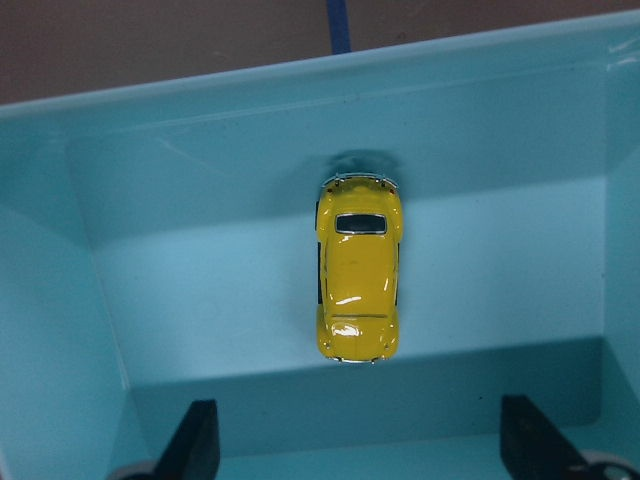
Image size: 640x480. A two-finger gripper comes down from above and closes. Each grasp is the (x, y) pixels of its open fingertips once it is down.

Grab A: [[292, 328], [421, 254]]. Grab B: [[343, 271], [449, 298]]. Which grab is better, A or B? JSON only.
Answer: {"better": "A", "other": "finger_hits_object"}

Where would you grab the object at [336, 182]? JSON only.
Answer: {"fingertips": [[301, 263], [414, 264]]}

